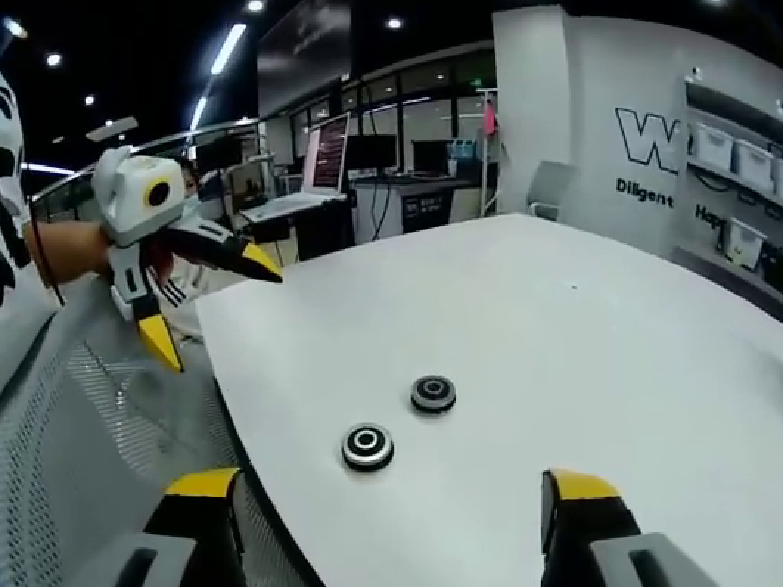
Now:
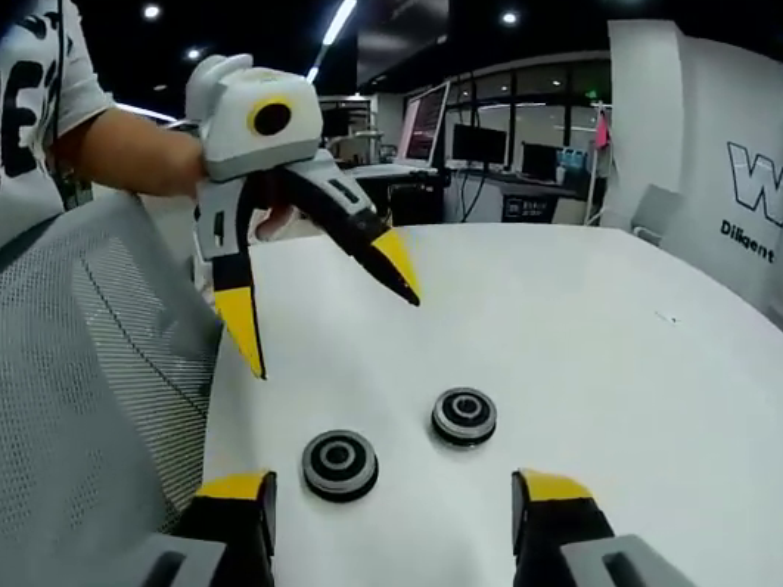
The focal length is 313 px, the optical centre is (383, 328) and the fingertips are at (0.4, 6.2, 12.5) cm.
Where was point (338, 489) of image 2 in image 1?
[370, 462]
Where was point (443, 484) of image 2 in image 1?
[433, 440]
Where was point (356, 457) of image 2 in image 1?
[378, 439]
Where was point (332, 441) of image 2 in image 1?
[360, 431]
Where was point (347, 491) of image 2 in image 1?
[376, 463]
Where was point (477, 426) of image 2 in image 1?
[443, 398]
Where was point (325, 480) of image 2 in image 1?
[360, 457]
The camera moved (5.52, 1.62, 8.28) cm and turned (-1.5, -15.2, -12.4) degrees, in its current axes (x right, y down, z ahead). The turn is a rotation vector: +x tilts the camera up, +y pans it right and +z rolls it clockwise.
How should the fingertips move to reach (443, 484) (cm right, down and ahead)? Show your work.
Match in image 1: (433, 440)
Lens distortion: too large to triangulate
Depth: about 16.3 cm
Right of the camera: about 3.5 cm
Down from the camera: about 9.1 cm
From the fingertips = (right, down, depth) - fingertips = (3.5, 9.1, 16.3) - (0.4, 6.2, 12.5) = (3.1, 2.9, 3.8) cm
Is that point where the fingertips would close? no
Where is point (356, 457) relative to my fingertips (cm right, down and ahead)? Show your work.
Match in image 1: (378, 439)
Lens distortion: small
Without the rotation = (378, 439) rotated by (1.5, 15.2, 12.4) degrees = (438, 437)
Shift in x = 438 - 356 = 82 px
Pixels from centre = 438 - 383 = 55 px
Depth = (focal length * move right - pixels from centre * move ahead) / shift = (313 * 5.52 - 55 * 8.28) / 82 = (1727.76 - 455.4) / 82 = 1272.36 / 82 = 15.5 cm
Right of the camera: about -1.4 cm
Down from the camera: about 6.9 cm
From the fingertips = (right, down, depth) - fingertips = (-1.4, 6.9, 15.5) - (0.4, 6.2, 12.5) = (-1.8, 0.7, 3.0) cm
Is that point where the fingertips would close? no
